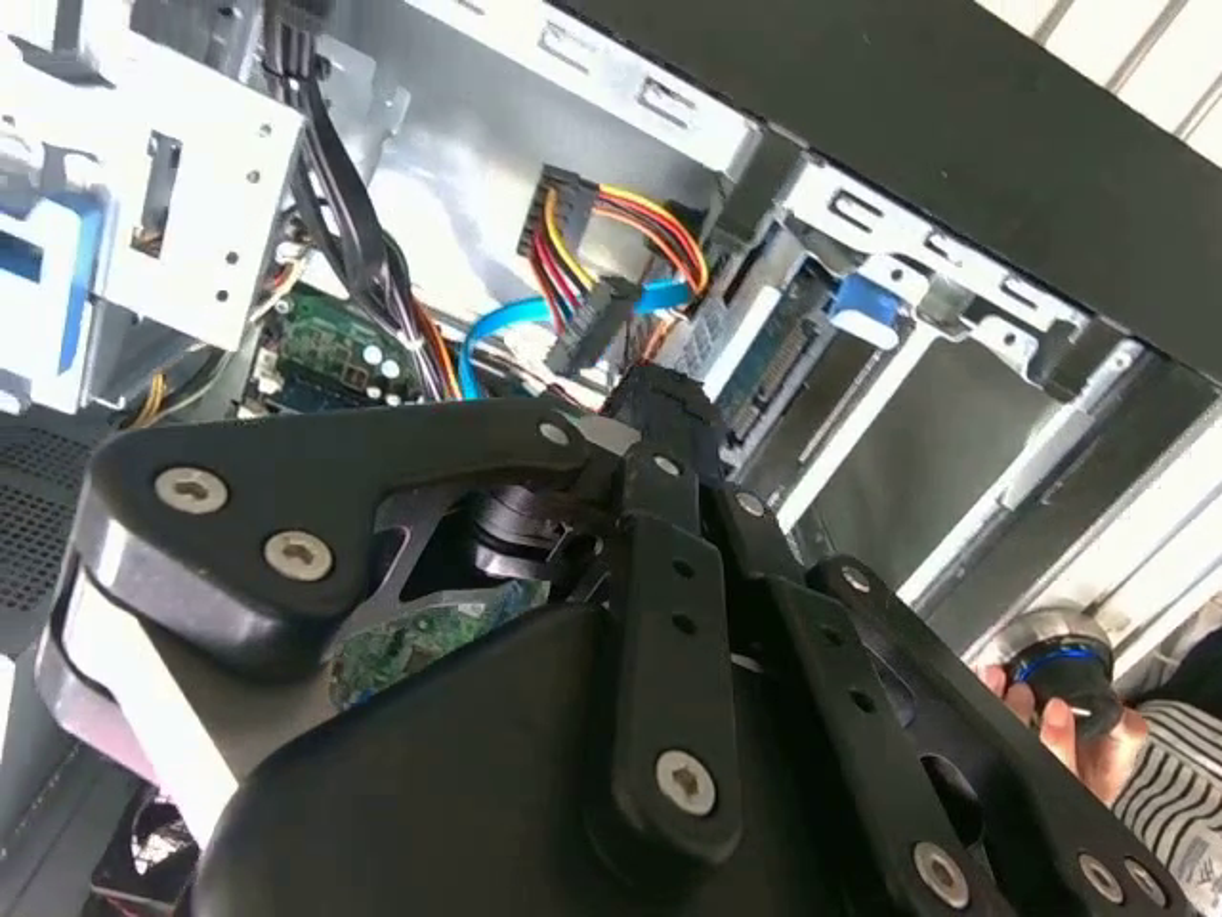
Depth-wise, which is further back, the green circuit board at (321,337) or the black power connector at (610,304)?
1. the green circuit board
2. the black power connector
1
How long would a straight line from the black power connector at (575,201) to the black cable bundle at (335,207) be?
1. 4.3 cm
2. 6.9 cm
2
